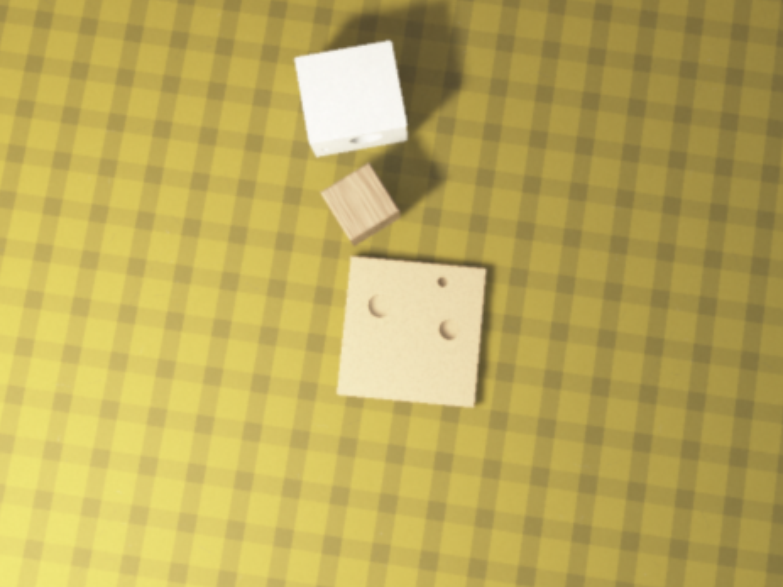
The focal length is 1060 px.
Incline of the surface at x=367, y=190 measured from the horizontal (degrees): 0
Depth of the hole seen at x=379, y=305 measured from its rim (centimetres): 0.4
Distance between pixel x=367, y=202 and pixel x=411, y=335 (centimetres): 9.9
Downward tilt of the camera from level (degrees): 86
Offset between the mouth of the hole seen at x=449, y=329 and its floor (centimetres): 0.5
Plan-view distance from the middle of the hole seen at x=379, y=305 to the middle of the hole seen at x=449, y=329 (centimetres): 5.1
